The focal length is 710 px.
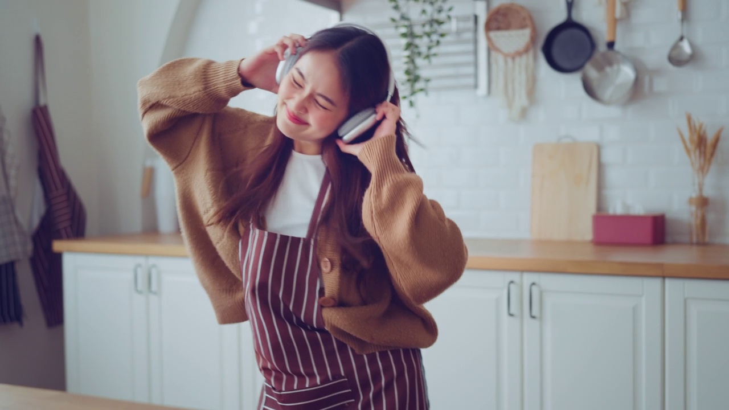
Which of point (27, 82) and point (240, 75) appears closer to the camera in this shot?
point (240, 75)

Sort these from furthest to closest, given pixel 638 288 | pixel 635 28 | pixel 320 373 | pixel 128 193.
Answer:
1. pixel 128 193
2. pixel 635 28
3. pixel 638 288
4. pixel 320 373

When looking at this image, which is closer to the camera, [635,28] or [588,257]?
[588,257]

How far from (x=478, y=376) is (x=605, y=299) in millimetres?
486

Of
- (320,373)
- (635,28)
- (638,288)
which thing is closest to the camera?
(320,373)

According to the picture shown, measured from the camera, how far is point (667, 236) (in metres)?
2.65

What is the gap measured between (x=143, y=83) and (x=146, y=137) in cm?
10

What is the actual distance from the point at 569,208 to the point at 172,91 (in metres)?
1.91

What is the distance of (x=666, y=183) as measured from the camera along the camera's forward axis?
8.69ft

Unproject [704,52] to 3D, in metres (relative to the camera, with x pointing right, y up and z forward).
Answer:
(1.23, 0.55, 2.57)

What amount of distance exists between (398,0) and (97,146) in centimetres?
161

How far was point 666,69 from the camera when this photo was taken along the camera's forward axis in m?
2.63

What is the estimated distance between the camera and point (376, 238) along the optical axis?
3.36 ft

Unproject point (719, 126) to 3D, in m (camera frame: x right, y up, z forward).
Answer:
(1.29, 0.29, 2.57)

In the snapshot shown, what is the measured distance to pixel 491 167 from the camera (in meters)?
2.89

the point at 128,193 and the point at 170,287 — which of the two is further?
the point at 128,193

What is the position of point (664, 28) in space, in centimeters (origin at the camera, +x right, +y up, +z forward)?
(111, 65, 263)

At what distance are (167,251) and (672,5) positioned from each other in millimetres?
2117

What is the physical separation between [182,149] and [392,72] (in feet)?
1.32

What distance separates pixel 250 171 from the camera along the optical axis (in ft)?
3.80

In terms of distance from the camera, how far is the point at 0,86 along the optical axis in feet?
9.55

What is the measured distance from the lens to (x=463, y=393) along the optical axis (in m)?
2.37

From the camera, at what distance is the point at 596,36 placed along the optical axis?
2.72 metres
